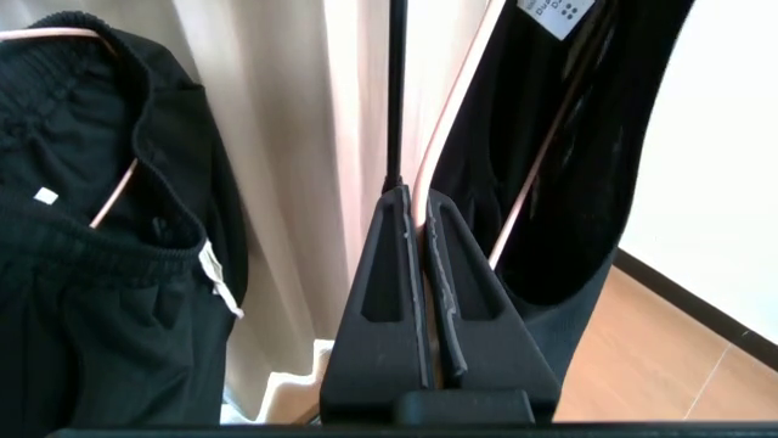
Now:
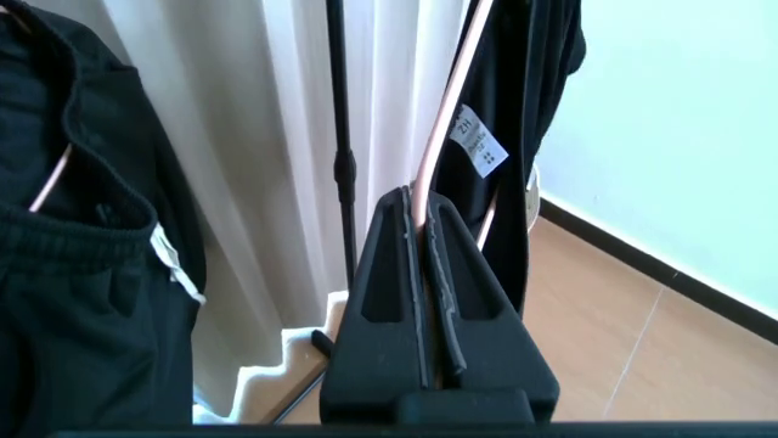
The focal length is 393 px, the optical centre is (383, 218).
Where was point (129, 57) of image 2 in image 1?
[200, 77]
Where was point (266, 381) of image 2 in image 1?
[295, 389]
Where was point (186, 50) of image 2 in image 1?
[252, 69]
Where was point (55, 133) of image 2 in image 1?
[125, 148]
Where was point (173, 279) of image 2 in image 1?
[215, 292]
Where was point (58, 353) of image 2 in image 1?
[102, 364]
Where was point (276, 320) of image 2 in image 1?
[310, 330]
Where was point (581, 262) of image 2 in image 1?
[634, 306]
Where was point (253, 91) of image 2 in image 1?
[311, 110]
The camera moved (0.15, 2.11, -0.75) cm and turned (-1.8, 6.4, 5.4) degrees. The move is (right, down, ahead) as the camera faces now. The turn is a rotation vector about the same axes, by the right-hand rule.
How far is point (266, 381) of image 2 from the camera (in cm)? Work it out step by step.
Match in image 1: (295, 389)
Lens distortion: small
Corrected for the turn = (295, 389) rotated by (1.8, -6.4, -5.4) degrees = (266, 389)
Parallax in y = 389 - 381 = 8 px, too small to triangulate
Depth by eye: about 118.3 cm
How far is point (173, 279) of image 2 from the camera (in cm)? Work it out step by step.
Match in image 1: (215, 292)
Lens distortion: small
Corrected for the turn = (215, 292) rotated by (1.8, -6.4, -5.4) degrees = (169, 301)
Parallax in y = 301 - 279 = 22 px
Pixels from centre = 301 - 218 = 83 px
Depth = (focal length * move down - pixels from centre * move ahead) / parallax = (393 * 2.11 - 83 * (-0.75)) / 22 = (829.23 - (-62.25)) / 22 = 891.48 / 22 = 40.5 cm
